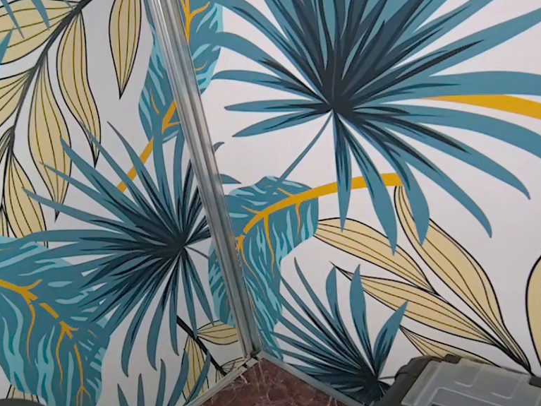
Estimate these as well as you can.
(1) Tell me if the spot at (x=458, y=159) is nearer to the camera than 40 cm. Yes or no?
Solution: No
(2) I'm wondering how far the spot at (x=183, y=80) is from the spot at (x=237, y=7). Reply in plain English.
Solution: Straight-line distance, the spot at (x=237, y=7) to the spot at (x=183, y=80): 16.6 cm.
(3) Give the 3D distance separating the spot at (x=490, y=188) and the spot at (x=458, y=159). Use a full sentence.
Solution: A straight line from the spot at (x=490, y=188) to the spot at (x=458, y=159) would be 4.3 cm long.
